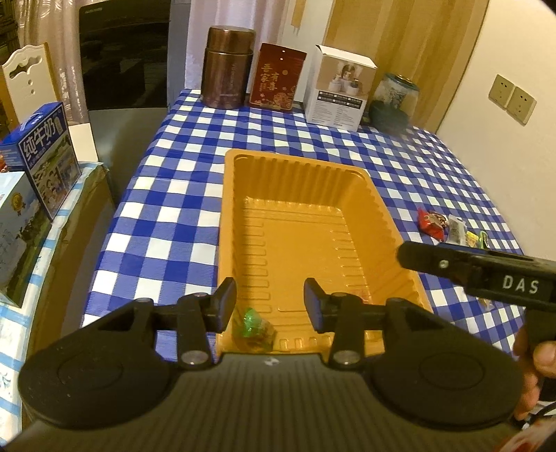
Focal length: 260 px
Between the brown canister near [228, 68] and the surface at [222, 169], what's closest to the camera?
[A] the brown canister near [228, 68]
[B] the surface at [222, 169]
[B]
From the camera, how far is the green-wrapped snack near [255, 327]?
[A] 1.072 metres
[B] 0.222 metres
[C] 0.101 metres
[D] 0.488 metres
[B]
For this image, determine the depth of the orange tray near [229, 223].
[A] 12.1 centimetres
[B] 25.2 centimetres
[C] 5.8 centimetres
[B]
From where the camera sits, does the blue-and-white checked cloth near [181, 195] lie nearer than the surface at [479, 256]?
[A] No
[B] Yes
[A]
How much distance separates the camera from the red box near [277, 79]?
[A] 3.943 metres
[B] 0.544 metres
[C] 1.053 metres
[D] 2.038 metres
[B]
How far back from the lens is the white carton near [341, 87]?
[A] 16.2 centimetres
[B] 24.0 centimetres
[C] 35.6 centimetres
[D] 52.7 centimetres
[D]
